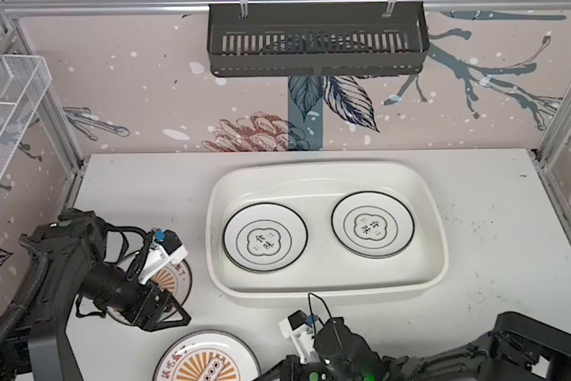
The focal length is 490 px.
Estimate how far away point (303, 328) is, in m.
0.815
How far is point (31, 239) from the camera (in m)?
0.628
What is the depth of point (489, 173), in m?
1.200
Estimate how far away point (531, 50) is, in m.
1.055
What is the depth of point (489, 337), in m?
0.535
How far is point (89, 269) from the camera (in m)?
0.638
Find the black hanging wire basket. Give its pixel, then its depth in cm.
(281, 39), 108.1 cm
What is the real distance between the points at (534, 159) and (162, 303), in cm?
99.1
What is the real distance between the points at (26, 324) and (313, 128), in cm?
86.8
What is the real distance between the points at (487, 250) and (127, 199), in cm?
82.2
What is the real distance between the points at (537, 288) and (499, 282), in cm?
7.1
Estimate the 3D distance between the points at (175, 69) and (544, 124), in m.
0.891
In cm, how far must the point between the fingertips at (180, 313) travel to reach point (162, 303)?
9.1
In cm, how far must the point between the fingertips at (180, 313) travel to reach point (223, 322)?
14.7
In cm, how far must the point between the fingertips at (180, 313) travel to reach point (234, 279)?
18.7
